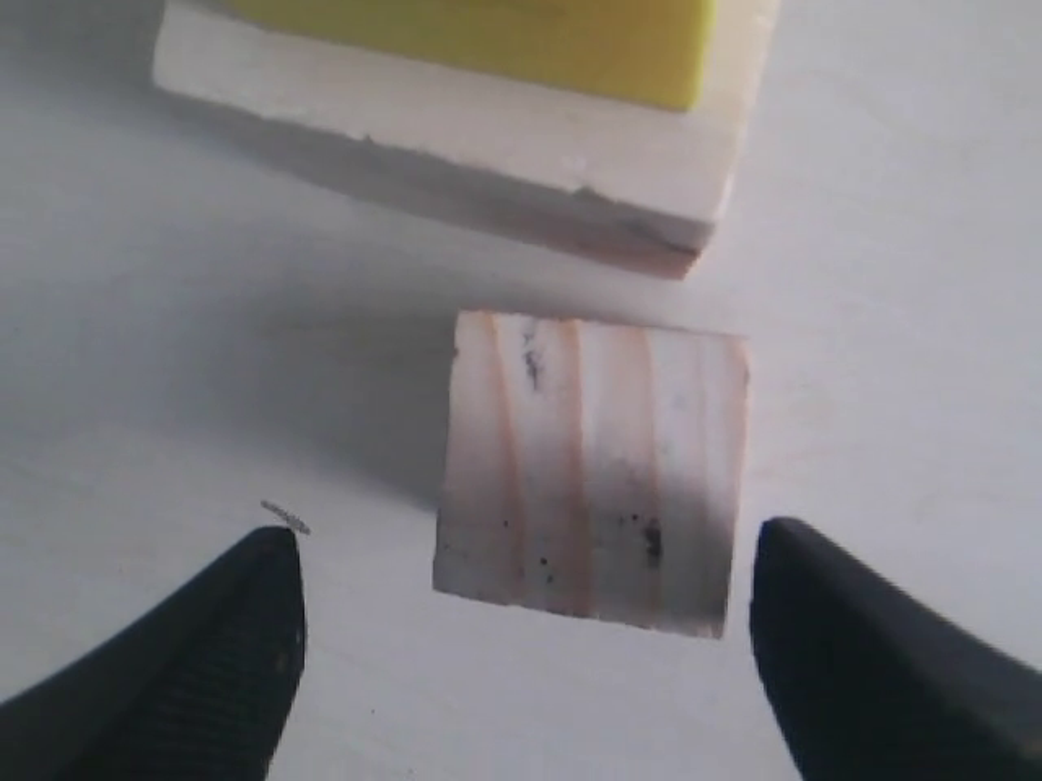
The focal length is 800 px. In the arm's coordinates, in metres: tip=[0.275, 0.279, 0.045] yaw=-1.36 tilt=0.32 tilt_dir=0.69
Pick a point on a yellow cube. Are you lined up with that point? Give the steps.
Yellow cube: pixel (627, 49)
Where the gripper would land: (539, 552)
Offset right in the picture ≈ 0.013 m
Offset up in the picture ≈ 0.069 m
Picture right, in the arm's axes = (cos(yaw), sin(yaw)) = (cos(-1.36), sin(-1.36)) = (0.209, -0.978)
Picture up, in the arm's axes = (-sin(yaw), cos(yaw)) = (0.978, 0.209)
Move = offset right × picture right + offset up × picture up = 0.013 × (0.209, -0.978) + 0.069 × (0.978, 0.209) = (0.070, 0.002) m
New position = tip + move = (0.275, 0.279) + (0.070, 0.002) = (0.345, 0.281) m
Distance to move = √(0.070² + 0.002²) = 0.070 m
Lined up (within 0.02 m)? 0.070 ≥ 0.02, so no
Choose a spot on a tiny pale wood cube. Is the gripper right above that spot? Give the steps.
Tiny pale wood cube: pixel (598, 435)
Where the gripper would land: (539, 552)
Offset right in the picture ≈ 0.009 m
Offset up in the picture ≈ 0.019 m
Picture right, in the arm's axes = (cos(yaw), sin(yaw)) = (cos(-1.36), sin(-1.36)) = (0.209, -0.978)
Picture up, in the arm's axes = (-sin(yaw), cos(yaw)) = (0.978, 0.209)
Move = offset right × picture right + offset up × picture up = 0.009 × (0.209, -0.978) + 0.019 × (0.978, 0.209) = (0.020, -0.005) m
New position = tip + move = (0.275, 0.279) + (0.020, -0.005) = (0.295, 0.274) m
Distance to move = √(0.020² + (-0.005)²) = 0.021 m
Lined up (within 0.02 m)? 0.021 ≥ 0.02, so no
